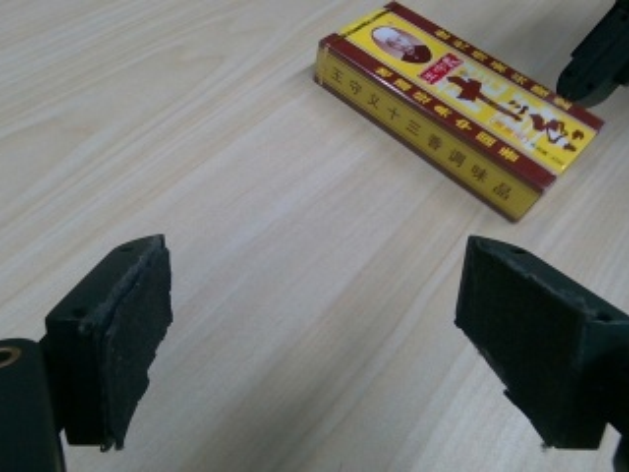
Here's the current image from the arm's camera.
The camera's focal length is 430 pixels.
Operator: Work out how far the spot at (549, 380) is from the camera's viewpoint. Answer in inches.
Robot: 3.0 in
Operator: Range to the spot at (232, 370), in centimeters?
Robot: 14.2 cm
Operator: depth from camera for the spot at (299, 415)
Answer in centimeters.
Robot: 13.8 cm
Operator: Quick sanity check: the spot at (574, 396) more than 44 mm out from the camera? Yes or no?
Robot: yes
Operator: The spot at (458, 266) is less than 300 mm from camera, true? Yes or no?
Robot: yes
